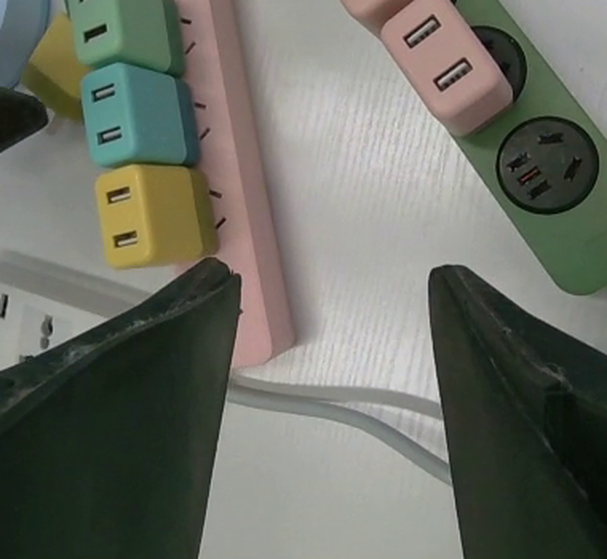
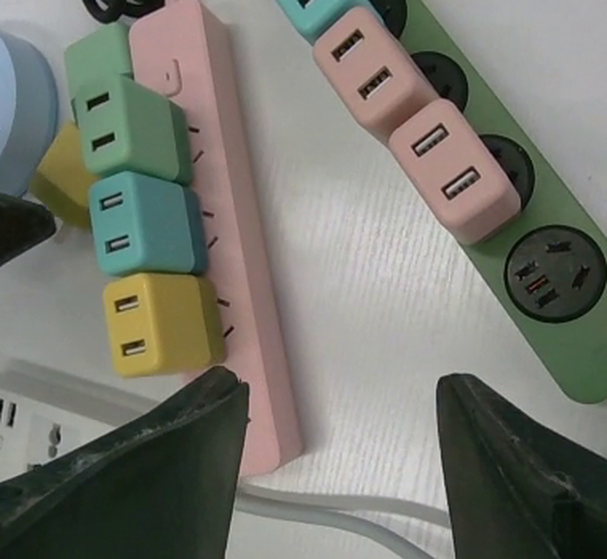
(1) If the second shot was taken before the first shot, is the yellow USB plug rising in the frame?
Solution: yes
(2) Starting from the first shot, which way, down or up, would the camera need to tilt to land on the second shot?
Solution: up
